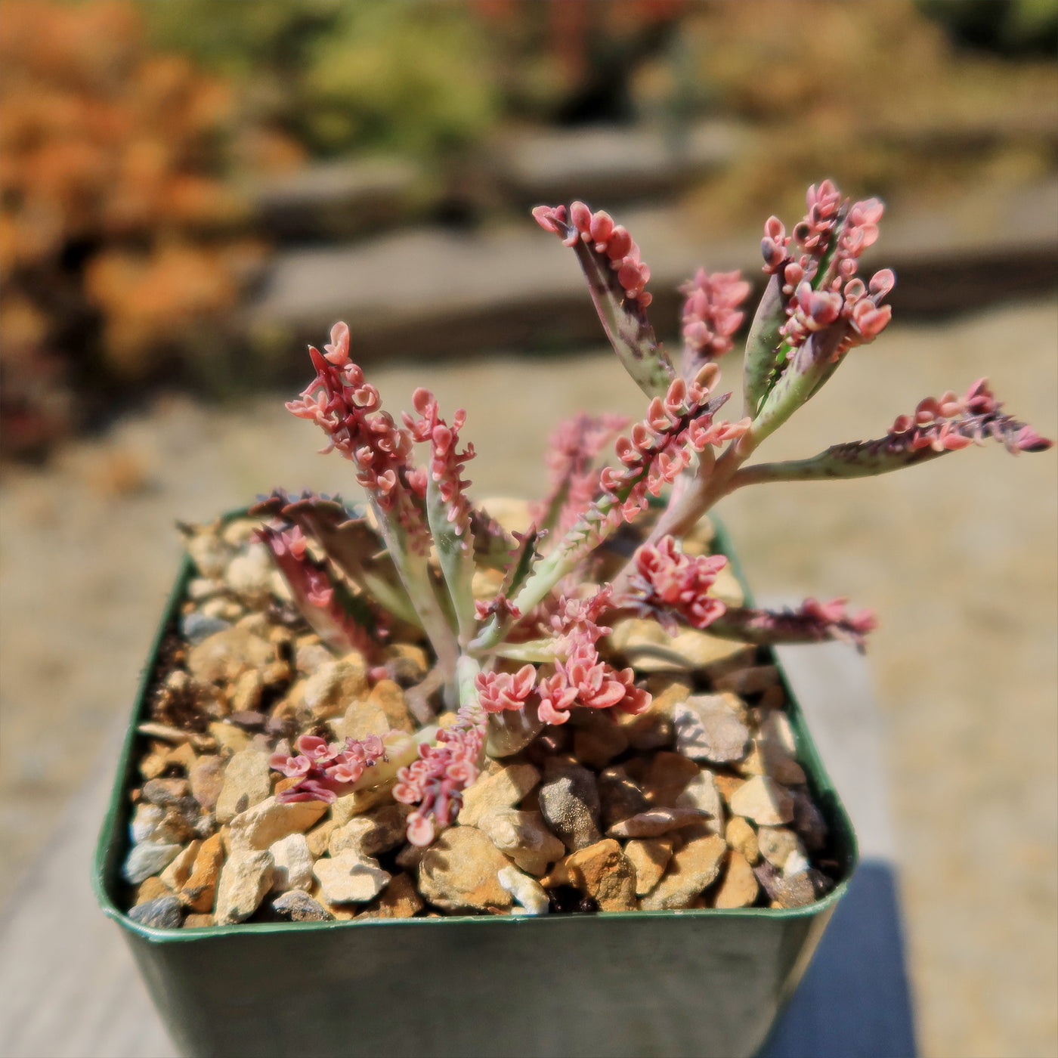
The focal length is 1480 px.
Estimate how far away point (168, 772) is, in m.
0.194
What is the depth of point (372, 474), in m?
0.179
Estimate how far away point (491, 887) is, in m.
0.178
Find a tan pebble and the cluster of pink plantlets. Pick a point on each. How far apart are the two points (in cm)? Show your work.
Tan pebble: pixel (272, 822), depth ~ 18.6 cm
Cluster of pink plantlets: pixel (441, 775), depth ~ 16.7 cm
Gap across the image ~ 2.4 cm
Depth gap = 18.6 - 16.7 = 1.9 cm
Distance = sqrt(gap across the image**2 + depth gap**2) = sqrt(2.4**2 + 1.9**2) = 3.1 cm
